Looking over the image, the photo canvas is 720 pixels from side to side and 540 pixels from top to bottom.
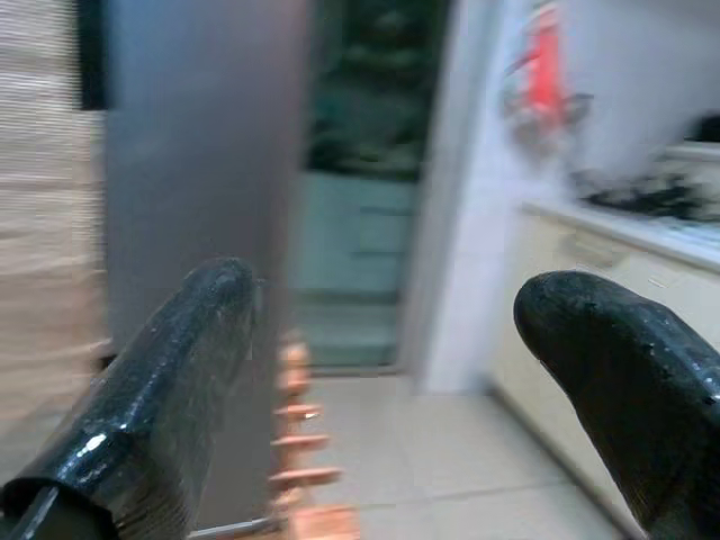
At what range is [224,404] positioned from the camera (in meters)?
0.081

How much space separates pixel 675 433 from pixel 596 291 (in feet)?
0.087

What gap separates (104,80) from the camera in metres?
0.203

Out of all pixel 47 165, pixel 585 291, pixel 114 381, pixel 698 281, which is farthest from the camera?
pixel 698 281

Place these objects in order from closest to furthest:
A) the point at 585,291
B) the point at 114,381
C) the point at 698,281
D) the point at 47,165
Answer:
the point at 114,381 < the point at 585,291 < the point at 47,165 < the point at 698,281

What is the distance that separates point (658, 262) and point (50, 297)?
102.1 centimetres

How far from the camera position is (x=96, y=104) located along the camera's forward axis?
205 mm

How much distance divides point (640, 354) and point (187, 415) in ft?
0.220

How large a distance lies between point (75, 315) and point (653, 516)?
25.0cm

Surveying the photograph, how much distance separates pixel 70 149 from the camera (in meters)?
0.207

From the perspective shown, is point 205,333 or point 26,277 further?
point 26,277

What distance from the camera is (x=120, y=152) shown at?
0.214m

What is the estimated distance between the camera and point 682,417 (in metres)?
0.060

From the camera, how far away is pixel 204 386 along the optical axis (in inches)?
2.74

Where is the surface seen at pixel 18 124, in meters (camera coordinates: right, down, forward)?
(-0.149, -0.061, 0.199)

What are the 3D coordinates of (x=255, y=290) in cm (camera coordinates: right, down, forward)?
(-2.2, 0.6, 9.8)

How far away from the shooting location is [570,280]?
3.48 inches

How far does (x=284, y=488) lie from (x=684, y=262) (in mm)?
868

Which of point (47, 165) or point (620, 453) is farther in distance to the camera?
point (47, 165)

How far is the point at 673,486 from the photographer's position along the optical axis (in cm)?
6.3

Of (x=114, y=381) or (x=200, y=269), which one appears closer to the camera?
(x=114, y=381)

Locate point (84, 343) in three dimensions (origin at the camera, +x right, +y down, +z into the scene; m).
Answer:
(-0.144, 0.043, 0.236)

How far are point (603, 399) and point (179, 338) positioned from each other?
70 millimetres
